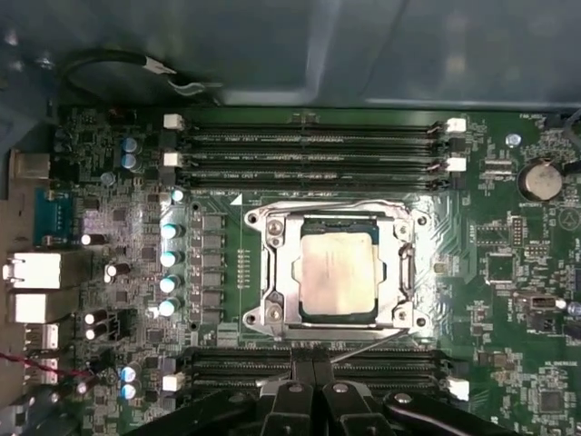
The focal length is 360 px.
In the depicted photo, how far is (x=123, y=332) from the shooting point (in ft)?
0.634

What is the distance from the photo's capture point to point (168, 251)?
0.199 m

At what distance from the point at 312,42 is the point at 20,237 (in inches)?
6.58

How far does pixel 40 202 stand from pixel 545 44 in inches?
9.55

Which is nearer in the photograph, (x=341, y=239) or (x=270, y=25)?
(x=270, y=25)

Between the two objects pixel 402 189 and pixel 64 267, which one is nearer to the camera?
pixel 64 267

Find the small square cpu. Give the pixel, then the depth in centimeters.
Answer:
[338, 275], 19.2 centimeters

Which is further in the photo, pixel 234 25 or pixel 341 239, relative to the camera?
pixel 341 239

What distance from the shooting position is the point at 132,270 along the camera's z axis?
0.200 metres

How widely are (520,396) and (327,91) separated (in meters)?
0.199

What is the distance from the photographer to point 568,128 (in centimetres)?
19.2

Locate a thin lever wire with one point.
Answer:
(348,354)

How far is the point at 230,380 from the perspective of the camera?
0.195 metres

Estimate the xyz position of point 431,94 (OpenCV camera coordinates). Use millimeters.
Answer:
(74, -66, 186)

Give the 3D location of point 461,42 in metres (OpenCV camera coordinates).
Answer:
(0.065, -0.068, 0.135)

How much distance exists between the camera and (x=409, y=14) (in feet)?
0.388

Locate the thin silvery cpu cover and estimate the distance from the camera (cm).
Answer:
(275, 272), 19.5 cm

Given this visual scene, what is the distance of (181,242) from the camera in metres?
0.200

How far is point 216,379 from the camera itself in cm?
19.5

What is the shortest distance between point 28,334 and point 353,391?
6.67 inches
